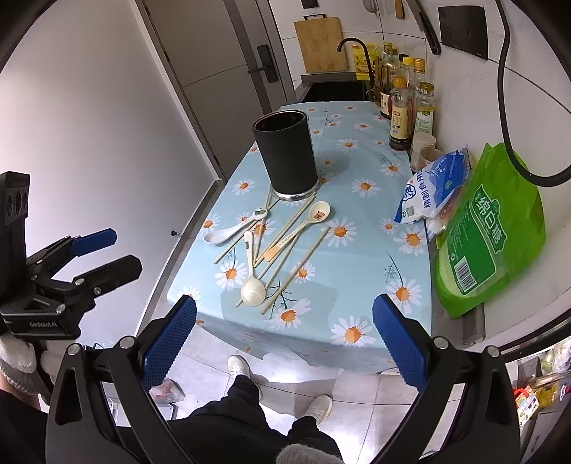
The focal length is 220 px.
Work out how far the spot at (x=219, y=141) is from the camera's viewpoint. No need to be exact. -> 172 cm.
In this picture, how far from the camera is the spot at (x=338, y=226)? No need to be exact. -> 40 cm.
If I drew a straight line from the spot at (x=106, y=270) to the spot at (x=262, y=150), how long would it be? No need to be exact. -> 35 cm.
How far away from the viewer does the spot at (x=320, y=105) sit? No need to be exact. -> 77 cm.
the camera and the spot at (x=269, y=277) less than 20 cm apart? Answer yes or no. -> No.
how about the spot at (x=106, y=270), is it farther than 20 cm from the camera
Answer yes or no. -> No.
